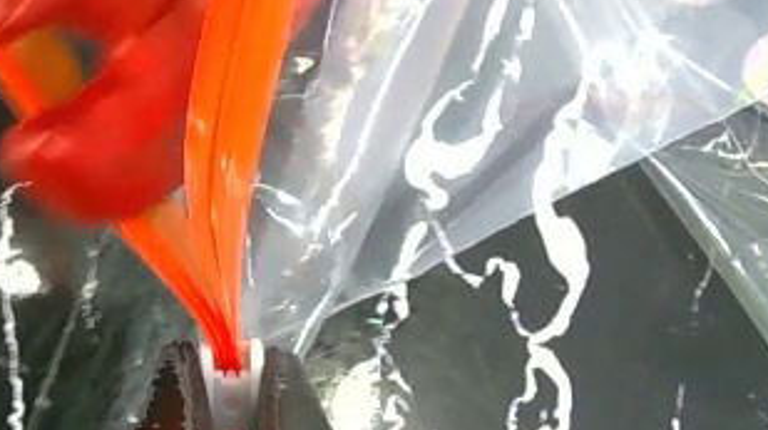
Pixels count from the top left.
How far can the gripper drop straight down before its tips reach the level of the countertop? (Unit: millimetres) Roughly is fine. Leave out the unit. 89
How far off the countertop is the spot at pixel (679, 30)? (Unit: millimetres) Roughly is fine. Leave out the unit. 24
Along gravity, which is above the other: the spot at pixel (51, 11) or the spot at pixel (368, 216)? spot at pixel (51, 11)
